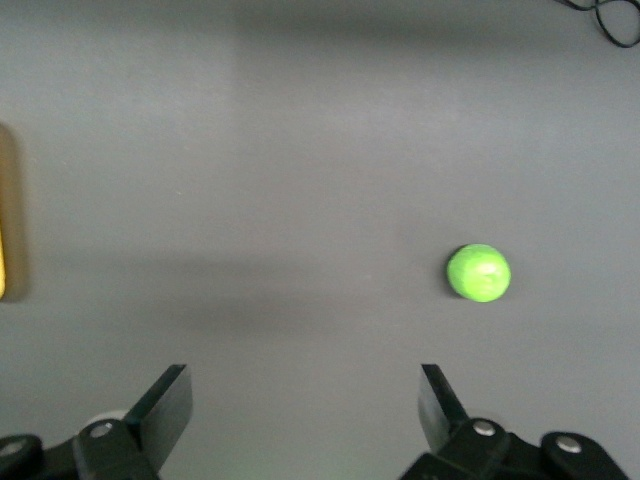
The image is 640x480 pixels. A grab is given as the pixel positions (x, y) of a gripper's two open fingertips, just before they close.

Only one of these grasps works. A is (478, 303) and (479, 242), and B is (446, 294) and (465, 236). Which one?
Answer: A

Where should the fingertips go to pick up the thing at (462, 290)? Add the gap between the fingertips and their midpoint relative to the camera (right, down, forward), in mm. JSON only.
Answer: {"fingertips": [[456, 298], [499, 245]], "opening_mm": 90, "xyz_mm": [207, 42, 514]}

